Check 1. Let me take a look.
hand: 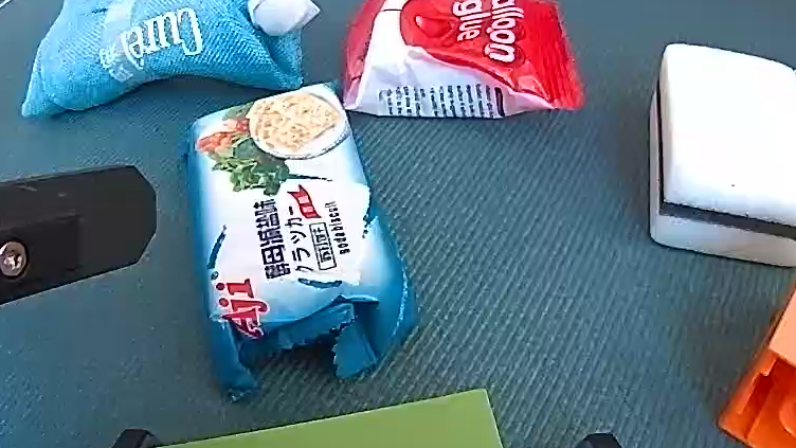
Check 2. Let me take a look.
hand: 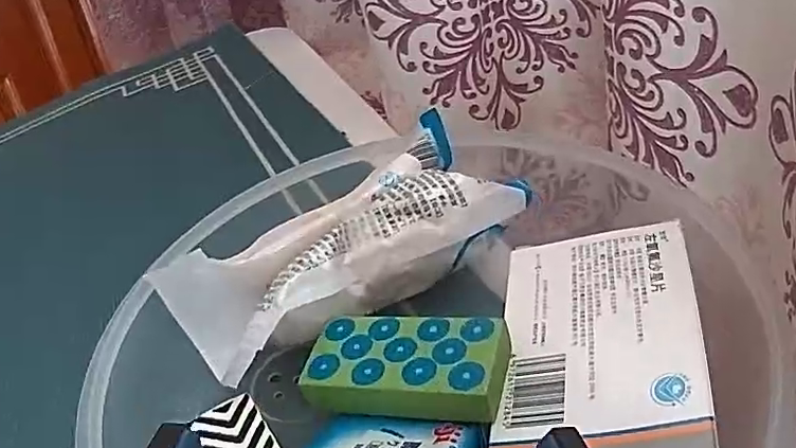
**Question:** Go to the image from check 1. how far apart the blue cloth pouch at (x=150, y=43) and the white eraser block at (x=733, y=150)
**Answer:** 6.7 inches

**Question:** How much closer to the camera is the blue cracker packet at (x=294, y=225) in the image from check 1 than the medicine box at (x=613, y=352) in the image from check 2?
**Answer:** 1.3 inches

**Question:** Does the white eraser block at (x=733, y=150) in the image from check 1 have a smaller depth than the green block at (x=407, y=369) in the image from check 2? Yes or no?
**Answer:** yes

